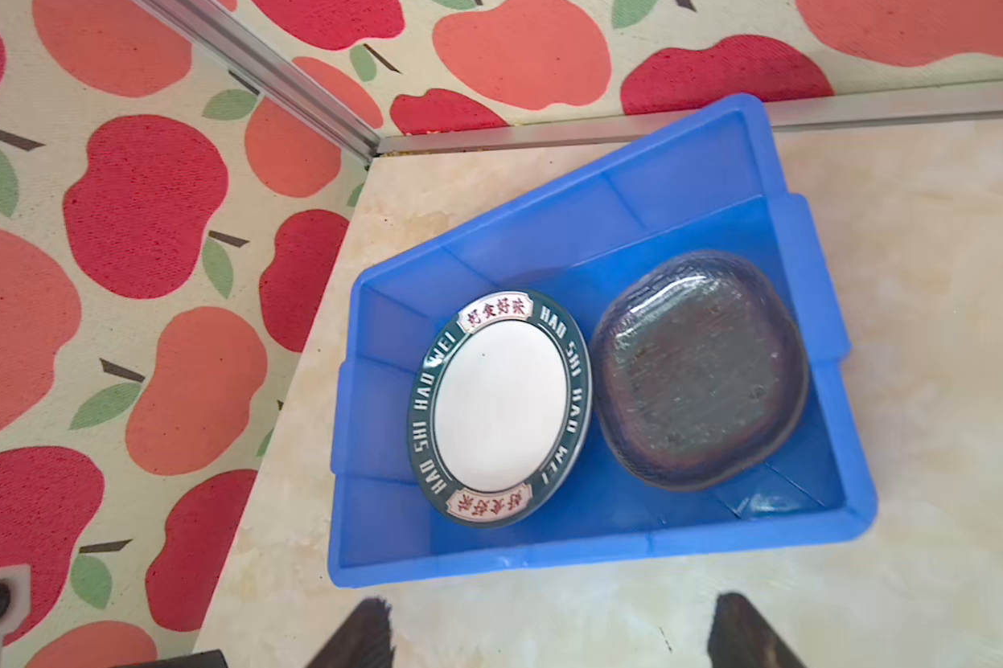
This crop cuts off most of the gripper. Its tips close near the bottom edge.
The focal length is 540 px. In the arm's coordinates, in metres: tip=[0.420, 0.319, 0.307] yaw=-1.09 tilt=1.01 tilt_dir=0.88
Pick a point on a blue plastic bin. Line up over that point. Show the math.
Blue plastic bin: at (688, 190)
Where the gripper would land: (801, 592)
Error right in the picture ~ -0.024 m
Error up in the picture ~ 0.250 m
Picture right, in the arm's axes = (cos(yaw), sin(yaw)) = (cos(-1.09), sin(-1.09)) = (0.462, -0.887)
Picture up, in the arm's axes = (-sin(yaw), cos(yaw)) = (0.887, 0.462)
Move = error right * picture right + error up * picture up = -0.024 * (0.462, -0.887) + 0.250 * (0.887, 0.462) = (0.211, 0.137) m
New position = tip + move = (0.420, 0.319) + (0.211, 0.137) = (0.631, 0.456) m
Distance to move = sqrt(0.211**2 + 0.137**2) = 0.252 m
Lined up before moving (within 0.02 m)? 0.252 >= 0.02, so no
